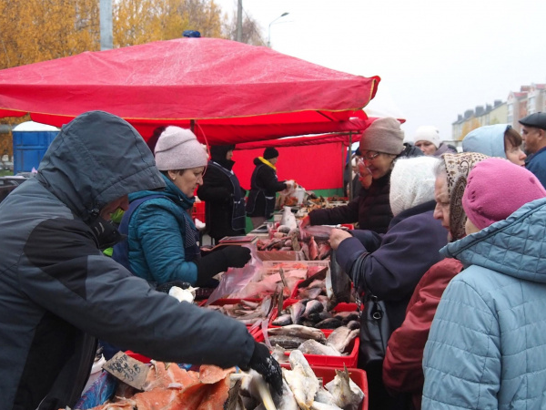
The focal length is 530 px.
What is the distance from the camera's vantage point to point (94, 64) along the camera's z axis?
431 cm

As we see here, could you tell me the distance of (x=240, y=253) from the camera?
352 centimetres

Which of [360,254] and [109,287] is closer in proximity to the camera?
[109,287]

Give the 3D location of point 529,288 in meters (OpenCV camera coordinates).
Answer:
(0.78, 0.25, 1.57)

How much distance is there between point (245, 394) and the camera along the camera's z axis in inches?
79.5

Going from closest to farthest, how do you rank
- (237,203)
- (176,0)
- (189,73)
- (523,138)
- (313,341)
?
(313,341)
(189,73)
(523,138)
(237,203)
(176,0)

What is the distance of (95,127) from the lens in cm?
174

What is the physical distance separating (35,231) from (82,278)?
21 cm

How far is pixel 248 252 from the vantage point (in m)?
3.60

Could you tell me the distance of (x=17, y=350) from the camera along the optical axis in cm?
163

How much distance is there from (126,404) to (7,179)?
675 cm

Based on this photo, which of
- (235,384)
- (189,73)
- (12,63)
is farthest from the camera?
(12,63)

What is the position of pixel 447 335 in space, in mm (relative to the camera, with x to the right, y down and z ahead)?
(533, 399, 1587)

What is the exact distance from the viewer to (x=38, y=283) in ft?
5.12

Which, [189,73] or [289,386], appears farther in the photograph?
[189,73]

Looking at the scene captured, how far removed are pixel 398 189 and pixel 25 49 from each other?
23.2 meters

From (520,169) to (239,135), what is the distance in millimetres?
5259

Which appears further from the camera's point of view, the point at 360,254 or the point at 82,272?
the point at 360,254

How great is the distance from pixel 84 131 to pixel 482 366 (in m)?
1.43

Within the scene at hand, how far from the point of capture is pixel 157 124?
5718mm

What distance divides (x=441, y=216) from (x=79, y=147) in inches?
59.4

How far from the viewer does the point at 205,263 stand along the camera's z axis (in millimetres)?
3330

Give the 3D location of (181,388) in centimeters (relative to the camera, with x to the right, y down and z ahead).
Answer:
(-37, 75, 220)
